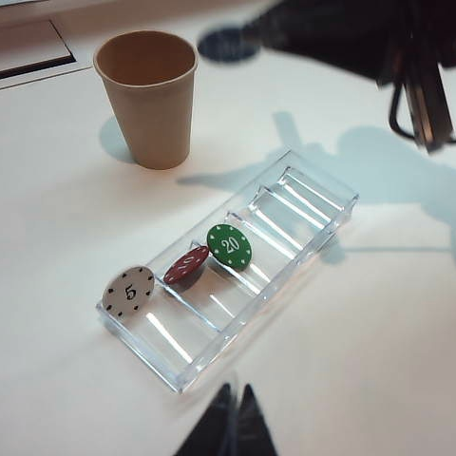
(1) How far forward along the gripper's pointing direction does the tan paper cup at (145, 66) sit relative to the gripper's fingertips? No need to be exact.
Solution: 32cm
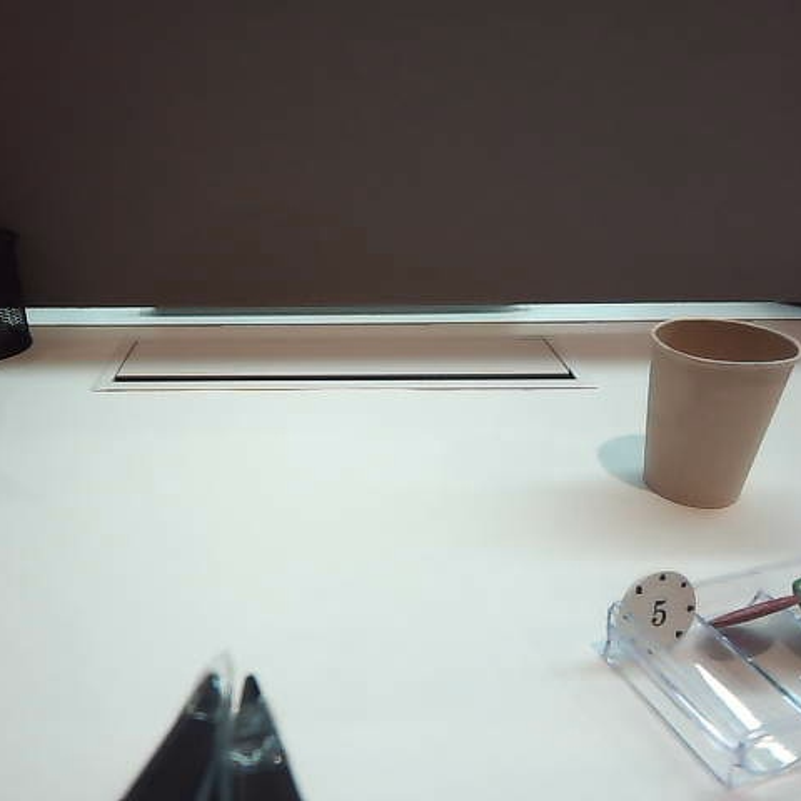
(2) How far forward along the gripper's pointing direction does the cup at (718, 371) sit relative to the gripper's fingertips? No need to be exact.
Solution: 29cm
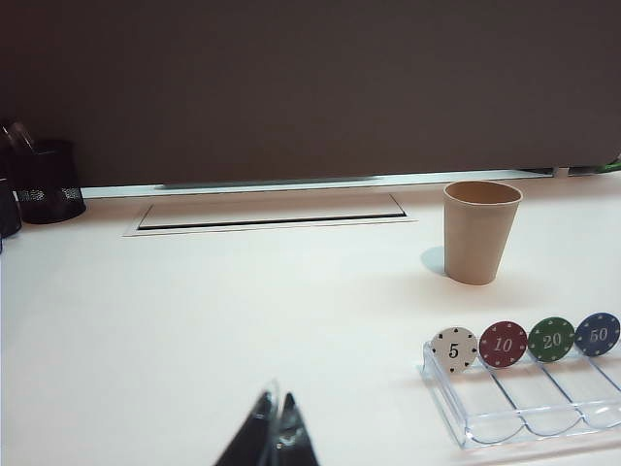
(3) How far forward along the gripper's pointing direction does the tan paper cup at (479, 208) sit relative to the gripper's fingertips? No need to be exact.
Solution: 31cm
